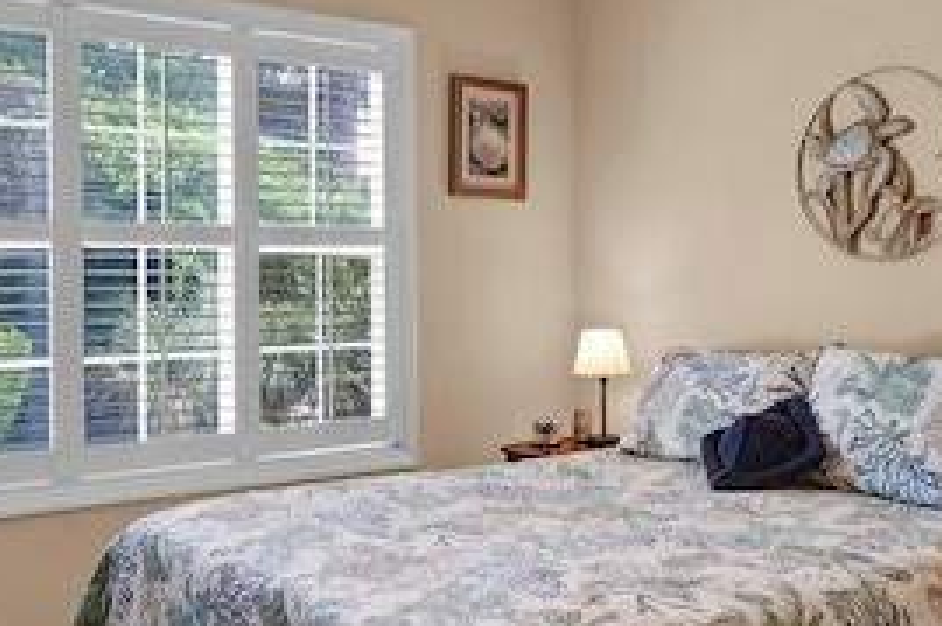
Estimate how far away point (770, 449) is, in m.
3.098
